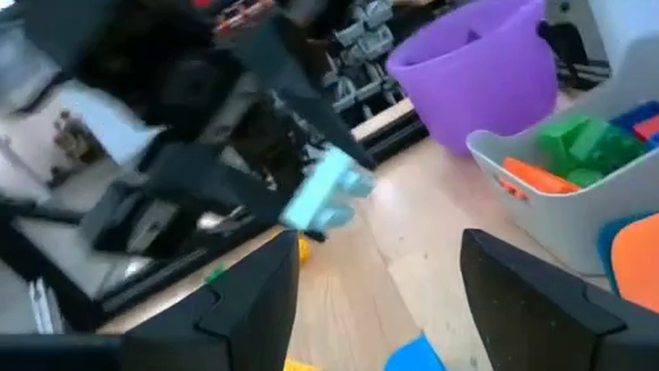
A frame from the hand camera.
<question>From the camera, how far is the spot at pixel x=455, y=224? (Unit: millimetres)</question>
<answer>412</answer>
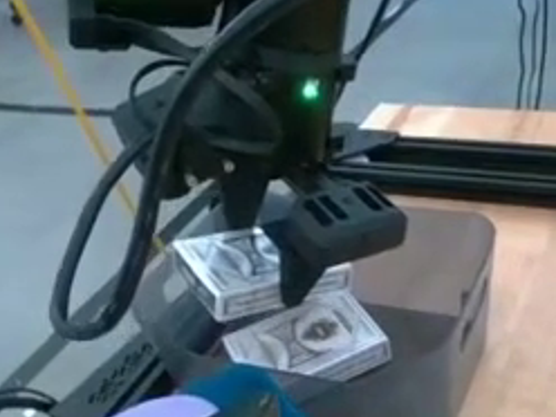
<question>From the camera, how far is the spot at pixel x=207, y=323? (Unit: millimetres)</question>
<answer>480</answer>
